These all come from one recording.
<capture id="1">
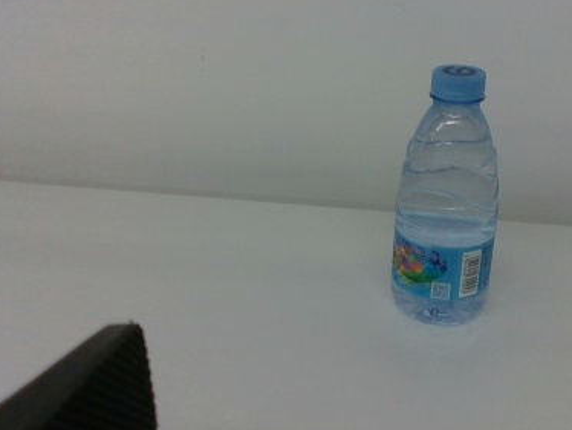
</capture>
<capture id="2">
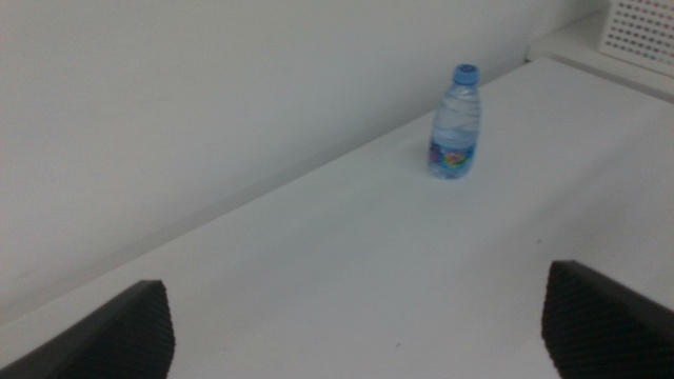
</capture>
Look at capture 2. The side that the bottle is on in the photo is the right.
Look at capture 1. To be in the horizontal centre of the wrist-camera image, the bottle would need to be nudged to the left.
